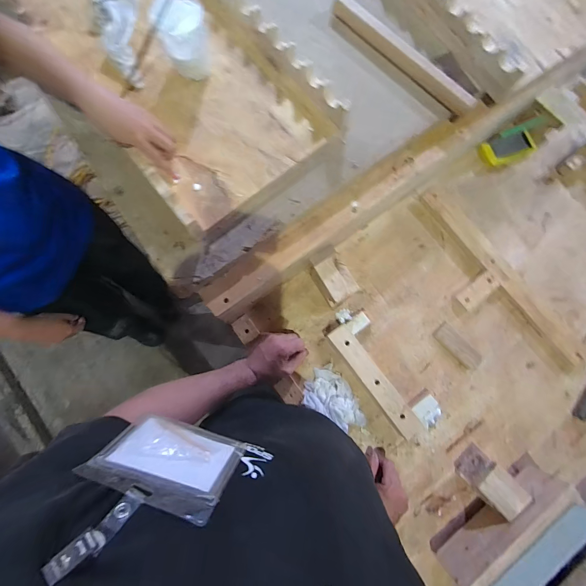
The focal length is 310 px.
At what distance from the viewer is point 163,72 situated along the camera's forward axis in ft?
1.955

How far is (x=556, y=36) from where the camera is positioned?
62.9cm

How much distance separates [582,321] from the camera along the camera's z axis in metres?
0.693

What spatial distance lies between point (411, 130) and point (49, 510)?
725mm

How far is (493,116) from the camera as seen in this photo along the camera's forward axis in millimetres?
670

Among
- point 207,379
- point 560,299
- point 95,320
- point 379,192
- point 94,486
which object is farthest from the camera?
point 95,320

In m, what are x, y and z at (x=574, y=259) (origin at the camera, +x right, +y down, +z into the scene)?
(0.645, -0.076, 0.721)

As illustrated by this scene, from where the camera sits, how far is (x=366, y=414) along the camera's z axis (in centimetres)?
64.9

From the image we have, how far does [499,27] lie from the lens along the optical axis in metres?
0.637

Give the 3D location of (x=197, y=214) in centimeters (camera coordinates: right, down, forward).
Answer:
(-16.6, -13.6, 54.6)

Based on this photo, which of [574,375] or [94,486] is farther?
[574,375]

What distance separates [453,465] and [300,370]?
13.99 inches

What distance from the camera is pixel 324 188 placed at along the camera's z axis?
591mm

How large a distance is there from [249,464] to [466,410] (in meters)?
0.562

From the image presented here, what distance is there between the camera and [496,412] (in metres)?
0.651

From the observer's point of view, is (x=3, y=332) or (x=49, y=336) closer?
(x=3, y=332)

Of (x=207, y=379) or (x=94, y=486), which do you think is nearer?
(x=94, y=486)

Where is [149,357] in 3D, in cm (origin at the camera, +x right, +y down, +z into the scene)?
(-70.3, 31.8, 154.5)

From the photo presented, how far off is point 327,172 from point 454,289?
383mm

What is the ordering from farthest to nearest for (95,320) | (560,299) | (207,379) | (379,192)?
(95,320) → (560,299) → (379,192) → (207,379)

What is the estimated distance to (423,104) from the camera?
62.8 cm

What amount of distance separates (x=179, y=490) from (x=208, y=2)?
31.12 inches

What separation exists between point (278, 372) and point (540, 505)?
495 millimetres
